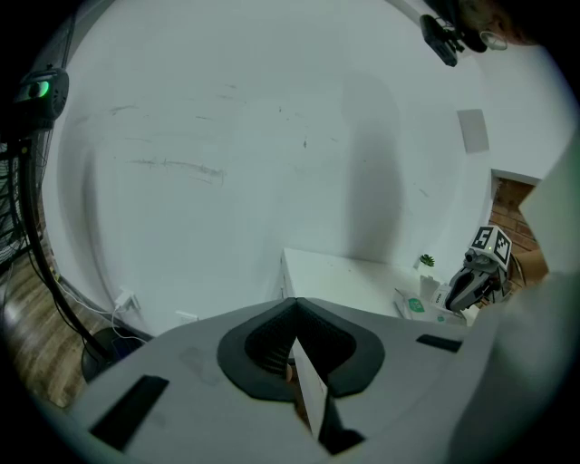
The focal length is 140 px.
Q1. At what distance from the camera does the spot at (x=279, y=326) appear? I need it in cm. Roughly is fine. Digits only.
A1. 7

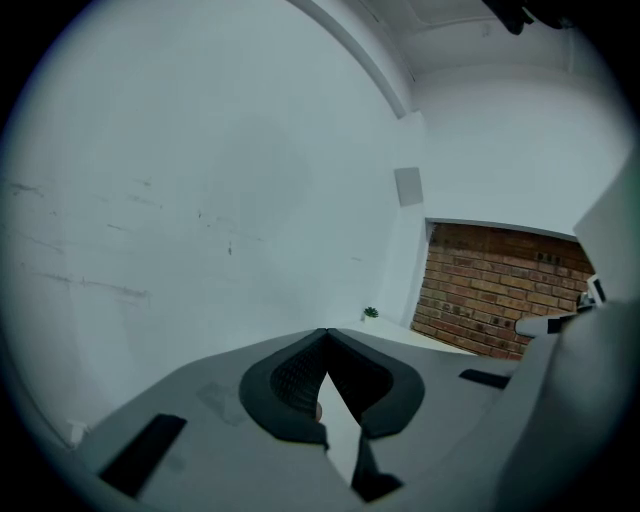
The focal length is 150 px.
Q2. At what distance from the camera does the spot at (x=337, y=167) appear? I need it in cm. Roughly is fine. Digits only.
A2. 46

